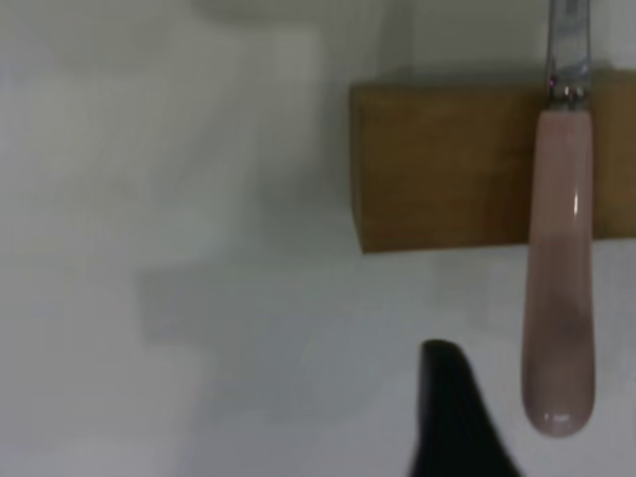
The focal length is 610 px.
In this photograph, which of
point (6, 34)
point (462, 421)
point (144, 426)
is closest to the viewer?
point (462, 421)

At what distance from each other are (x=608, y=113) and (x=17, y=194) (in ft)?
0.476

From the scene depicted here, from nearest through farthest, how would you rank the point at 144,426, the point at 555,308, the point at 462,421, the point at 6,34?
the point at 462,421, the point at 555,308, the point at 6,34, the point at 144,426

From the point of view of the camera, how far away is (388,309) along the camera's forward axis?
0.571 feet

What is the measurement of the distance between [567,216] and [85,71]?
118 mm

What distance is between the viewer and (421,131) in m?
0.131

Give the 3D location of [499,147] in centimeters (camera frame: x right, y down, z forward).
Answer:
(3.8, -2.1, 13.3)

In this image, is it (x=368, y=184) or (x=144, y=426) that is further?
(x=144, y=426)

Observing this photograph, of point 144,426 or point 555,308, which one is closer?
point 555,308

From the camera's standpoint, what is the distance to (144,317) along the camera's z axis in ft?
0.565

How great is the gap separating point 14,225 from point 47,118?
3.0 centimetres

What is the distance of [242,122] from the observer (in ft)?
0.516

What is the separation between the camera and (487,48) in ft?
0.499

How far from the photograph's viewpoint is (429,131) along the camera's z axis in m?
0.131

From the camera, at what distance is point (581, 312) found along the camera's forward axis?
12.0 centimetres

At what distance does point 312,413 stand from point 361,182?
0.082 m

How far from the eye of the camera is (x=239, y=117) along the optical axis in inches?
6.18

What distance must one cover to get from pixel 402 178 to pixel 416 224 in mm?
11

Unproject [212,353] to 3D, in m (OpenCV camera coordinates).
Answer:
(-0.033, 0.031, 0.176)

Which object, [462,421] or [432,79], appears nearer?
[462,421]

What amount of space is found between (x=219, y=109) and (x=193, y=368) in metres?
0.075

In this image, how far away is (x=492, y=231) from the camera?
138 millimetres

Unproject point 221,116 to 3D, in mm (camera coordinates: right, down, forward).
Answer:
(-27, -33, 157)
